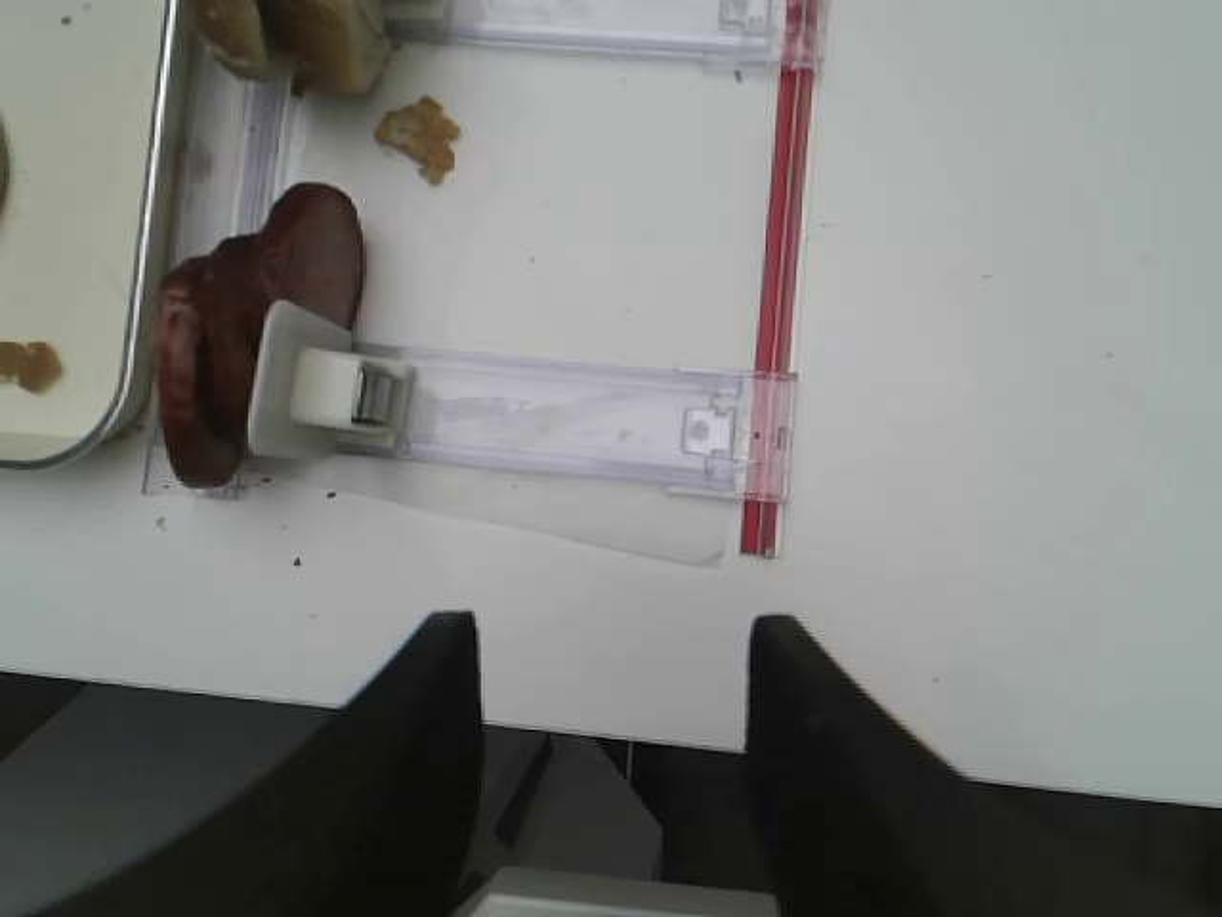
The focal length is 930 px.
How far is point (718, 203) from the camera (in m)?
0.285
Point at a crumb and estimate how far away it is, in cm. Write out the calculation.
Position in the image: (417, 128)
Endpoints: (395, 111), (453, 157)
Apparent span = √((453 − 395)² + (157 − 111)²) = 74 px
True span ≈ 2.3 cm
Depth = focal length × true span ÷ apparent span = 930 × 2.3 ÷ 74 = 28.9 cm
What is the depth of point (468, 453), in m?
0.282
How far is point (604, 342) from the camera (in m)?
0.284
